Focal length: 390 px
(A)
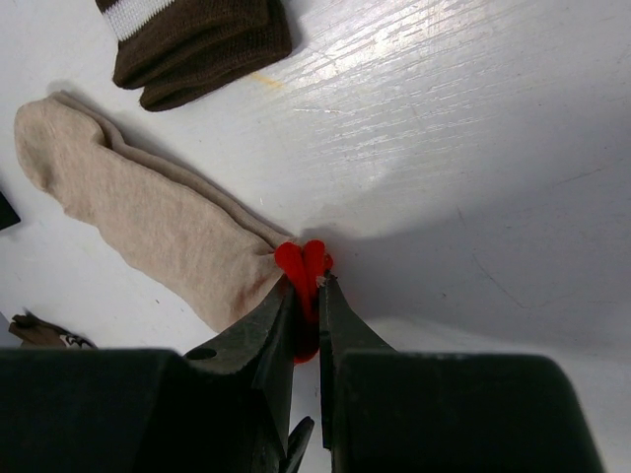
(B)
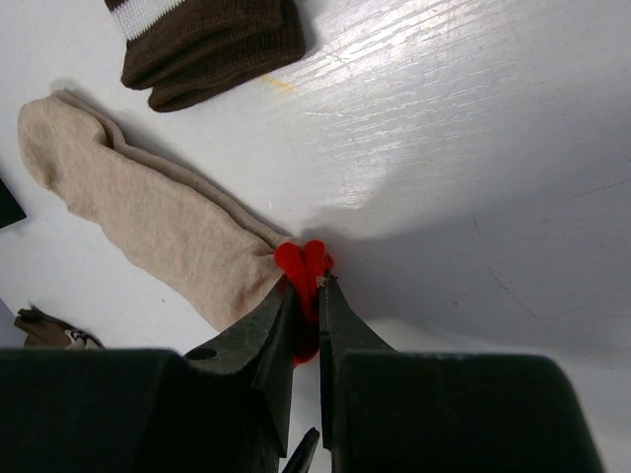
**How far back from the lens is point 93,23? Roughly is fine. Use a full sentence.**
The photo places point 93,23 at a depth of 6 inches.

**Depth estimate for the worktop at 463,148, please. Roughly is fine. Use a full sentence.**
The estimated depth of the worktop at 463,148 from the camera is 4 inches.

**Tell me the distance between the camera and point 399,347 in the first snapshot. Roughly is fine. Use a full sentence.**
Point 399,347 in the first snapshot sits 6 inches from the camera.

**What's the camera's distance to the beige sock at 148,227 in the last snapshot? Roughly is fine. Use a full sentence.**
From where the picture was taken, the beige sock at 148,227 in the last snapshot is about 8 inches away.

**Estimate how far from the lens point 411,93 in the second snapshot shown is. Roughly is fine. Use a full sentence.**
The camera is separated from point 411,93 in the second snapshot shown by 4 inches.

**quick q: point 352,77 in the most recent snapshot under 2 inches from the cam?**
no

